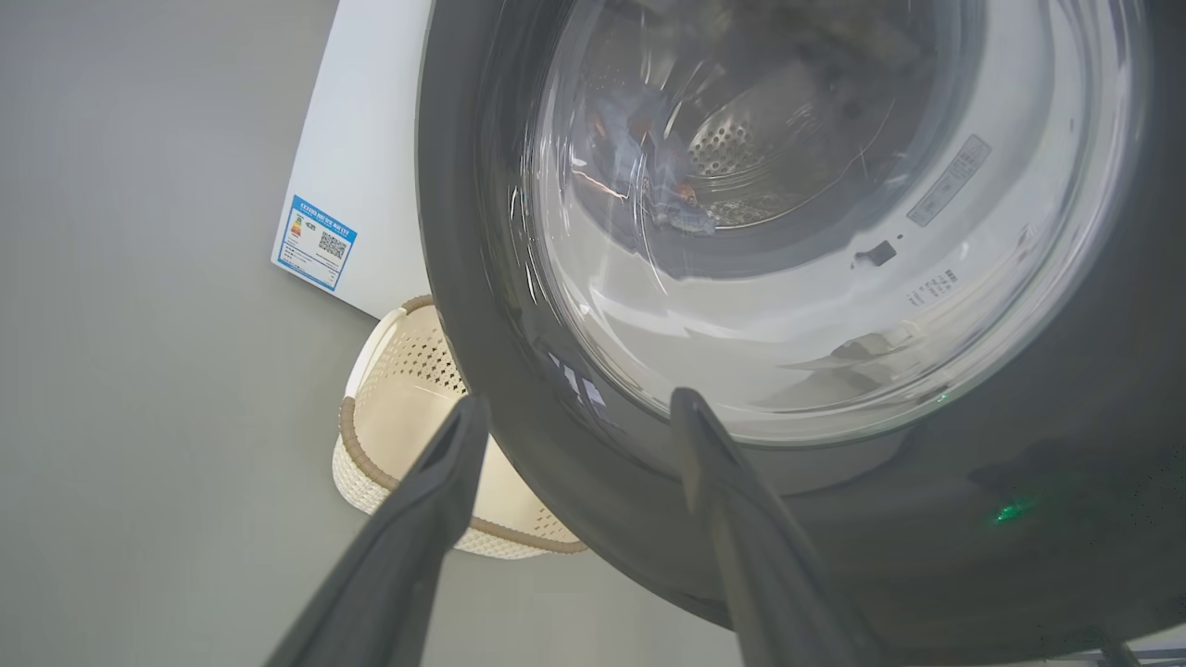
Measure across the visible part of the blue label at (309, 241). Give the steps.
Real size ≈ 7.2 cm
Edge pixels: (284, 228), (346, 261)
Size in the image = √((346 - 284)² + (261 - 228)²) = 70 px
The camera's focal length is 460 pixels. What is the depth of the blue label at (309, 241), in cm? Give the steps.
Distance = focal length × real size / size in the image = 460 × 7.2 / 70 = 47.3 cm
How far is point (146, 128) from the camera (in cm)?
53.2
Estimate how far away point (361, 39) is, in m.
0.347
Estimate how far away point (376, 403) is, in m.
0.540
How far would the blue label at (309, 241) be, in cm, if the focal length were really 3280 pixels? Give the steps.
Distance = focal length × real size / size in the image = 3280 × 7.2 / 70 = 337.4 cm
